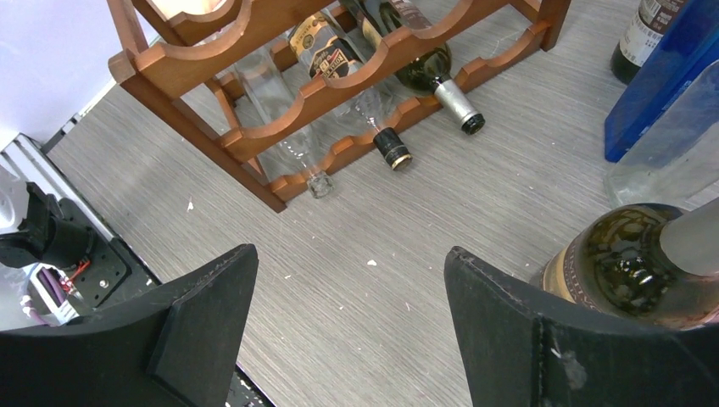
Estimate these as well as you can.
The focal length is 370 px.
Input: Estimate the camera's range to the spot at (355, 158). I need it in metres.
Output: 0.481 m
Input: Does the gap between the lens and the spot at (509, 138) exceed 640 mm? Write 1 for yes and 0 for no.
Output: 0
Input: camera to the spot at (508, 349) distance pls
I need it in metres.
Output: 0.088 m
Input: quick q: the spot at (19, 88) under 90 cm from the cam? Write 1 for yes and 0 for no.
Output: 1
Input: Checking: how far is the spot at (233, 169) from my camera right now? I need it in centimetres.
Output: 37.6 cm
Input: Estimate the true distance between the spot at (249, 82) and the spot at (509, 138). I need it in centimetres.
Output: 34.0 cm
